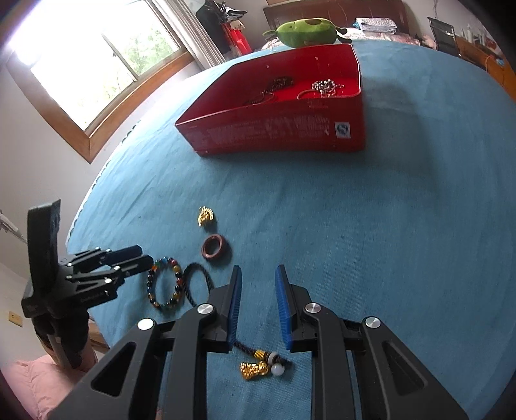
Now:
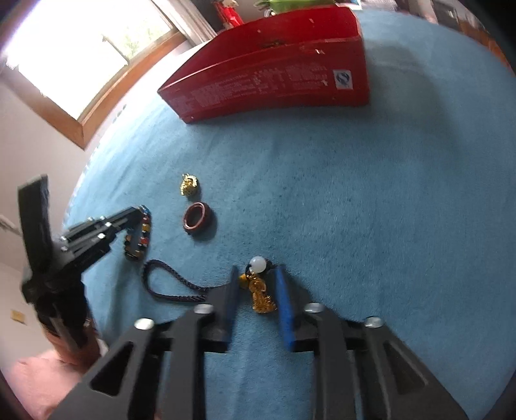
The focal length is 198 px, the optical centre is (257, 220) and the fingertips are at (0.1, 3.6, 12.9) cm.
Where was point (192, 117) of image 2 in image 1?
[206, 151]
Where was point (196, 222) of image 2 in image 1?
[213, 252]
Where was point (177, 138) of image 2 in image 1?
[192, 170]
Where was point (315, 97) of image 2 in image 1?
[318, 143]
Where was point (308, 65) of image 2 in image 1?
[313, 117]
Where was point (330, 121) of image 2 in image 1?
[329, 167]
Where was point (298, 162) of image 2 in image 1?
[302, 204]
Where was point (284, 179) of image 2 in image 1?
[290, 219]
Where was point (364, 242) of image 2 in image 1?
[353, 272]
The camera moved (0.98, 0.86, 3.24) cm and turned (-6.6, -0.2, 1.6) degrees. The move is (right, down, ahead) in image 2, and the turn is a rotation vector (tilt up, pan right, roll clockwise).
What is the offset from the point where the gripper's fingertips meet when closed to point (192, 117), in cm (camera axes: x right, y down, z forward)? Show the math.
Match in image 1: (206, 151)
Lens distortion: too large to triangulate
Estimated depth ≈ 23.4 cm
Right of the camera ≈ -8.9 cm
Down from the camera ≈ -14.1 cm
From the fingertips = (right, down, depth) - fingertips = (-8.9, -14.1, 23.4) - (0.1, 3.6, 12.9) = (-9.0, -17.7, 10.5) cm
Between the fingers? no
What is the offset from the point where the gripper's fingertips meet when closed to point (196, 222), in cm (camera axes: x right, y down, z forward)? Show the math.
Match in image 1: (213, 252)
Lens distortion: small
Without the rotation = (213, 252) rotated by (6.6, 0.2, -1.6) degrees = (215, 230)
Shift in x = 215 - 196 = 19 px
Pixels from centre = 215 - 257 = -42 px
Depth = (focal length * move right - pixels from centre * move ahead) / shift = (198 * 0.98 - (-42) * 3.24) / 19 = (194.04 - (-136.08)) / 19 = 330.12 / 19 = 17.4 cm
Right of the camera ≈ -5.6 cm
Down from the camera ≈ 0.2 cm
From the fingertips = (right, down, depth) - fingertips = (-5.6, 0.2, 17.4) - (0.1, 3.6, 12.9) = (-5.7, -3.4, 4.5) cm
Between the fingers? no
